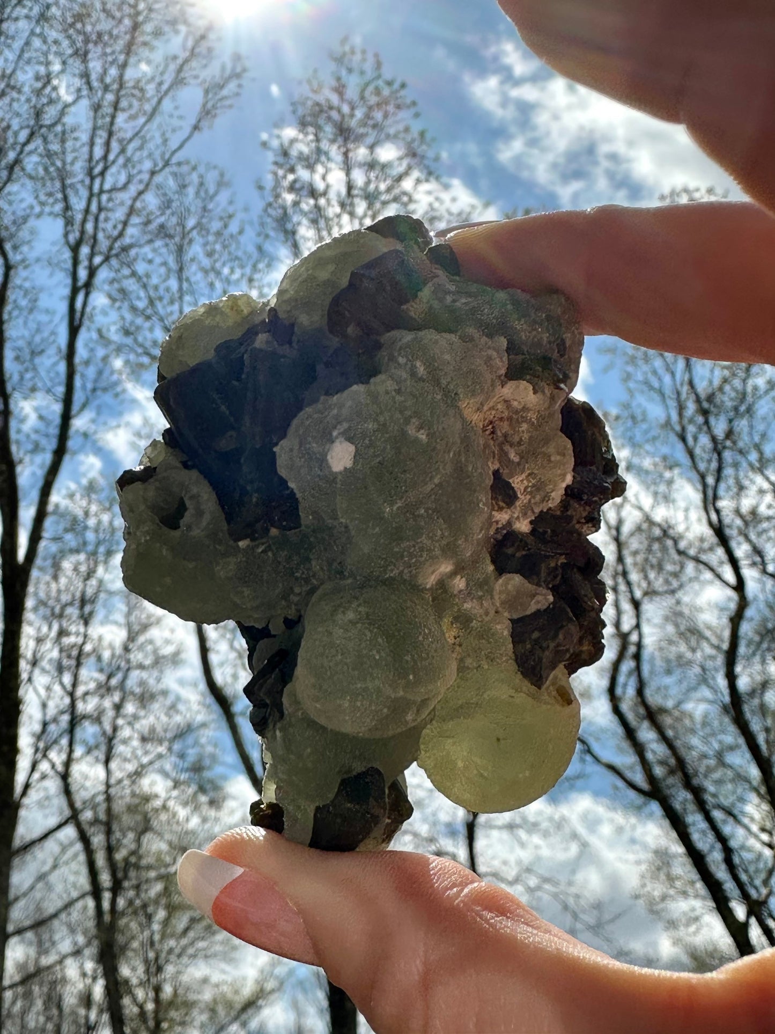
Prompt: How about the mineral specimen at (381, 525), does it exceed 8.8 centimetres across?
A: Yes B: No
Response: B

